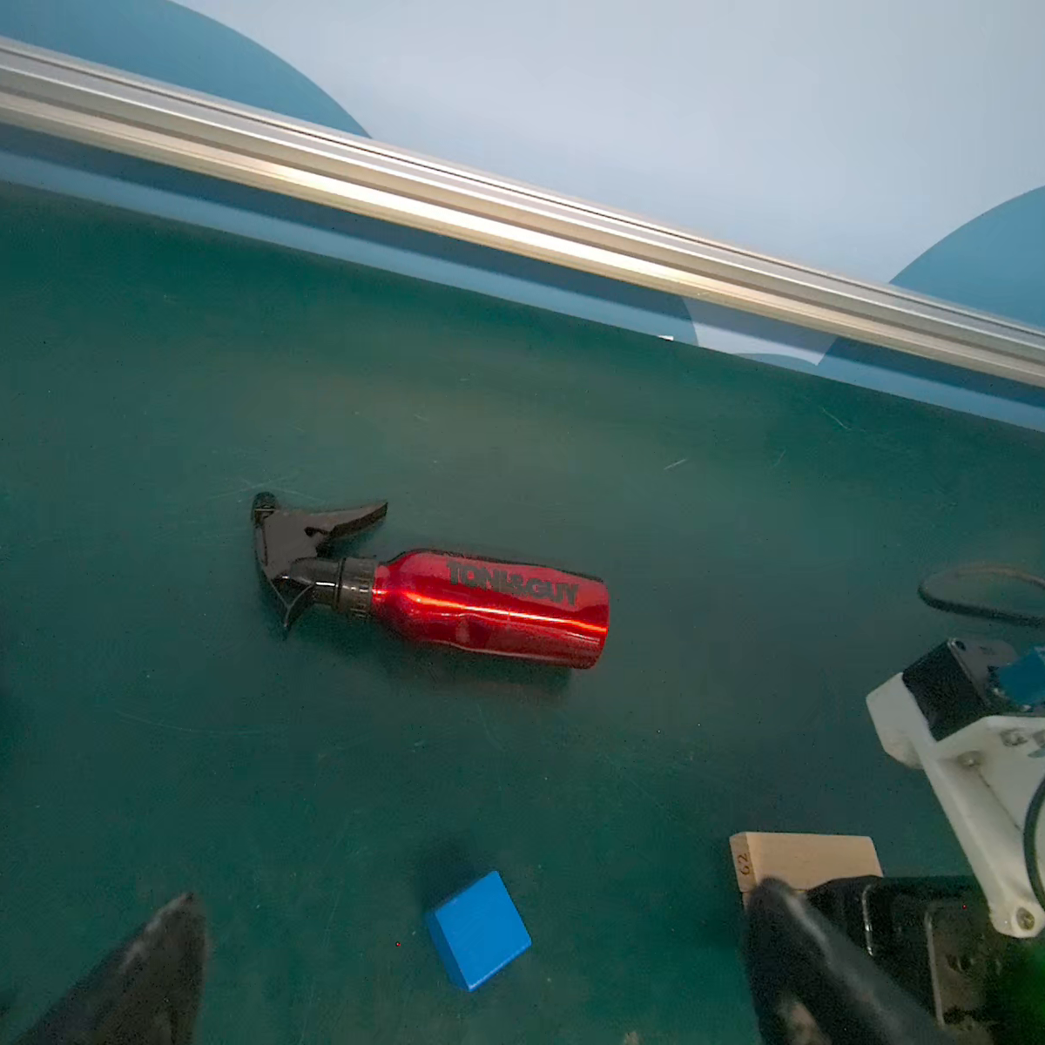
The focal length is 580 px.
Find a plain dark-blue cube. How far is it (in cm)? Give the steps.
Location: (478, 933)
Edges: (438, 953), (518, 913)
Size in the image = √((518 - 438)² + (953 - 913)²) = 89 px
Real size ≈ 3.4 cm
Distance = focal length × real size / size in the image = 580 × 3.4 / 89 = 22.2 cm
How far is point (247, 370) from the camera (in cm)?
36.8
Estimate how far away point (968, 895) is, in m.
0.196
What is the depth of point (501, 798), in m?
0.281
